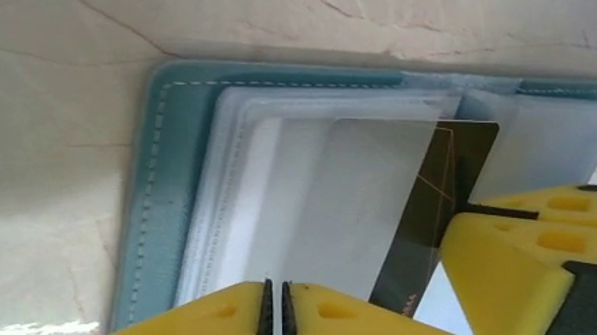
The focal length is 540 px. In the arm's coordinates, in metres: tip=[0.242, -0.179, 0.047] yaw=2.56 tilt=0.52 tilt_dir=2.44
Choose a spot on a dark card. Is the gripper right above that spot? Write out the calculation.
Dark card: pixel (460, 147)
Spot straight below the gripper: (223, 231)
Offset right in the picture ≈ 0.065 m
Offset up in the picture ≈ 0.000 m
Picture right, in the arm's axes = (cos(yaw), sin(yaw)) = (cos(2.56), sin(2.56)) = (-0.836, 0.549)
Picture up, in the arm's axes = (-sin(yaw), cos(yaw)) = (-0.549, -0.836)
Move = offset right × picture right + offset up × picture up = 0.065 × (-0.836, 0.549) + 0.000 × (-0.549, -0.836) = (-0.054, 0.036) m
Target = tip + move = (0.242, -0.179) + (-0.054, 0.036) = (0.188, -0.143) m
Distance to move = √((-0.054)² + 0.036²) = 0.065 m
Lined up (within 0.02 m)? 0.065 ≥ 0.02, so no
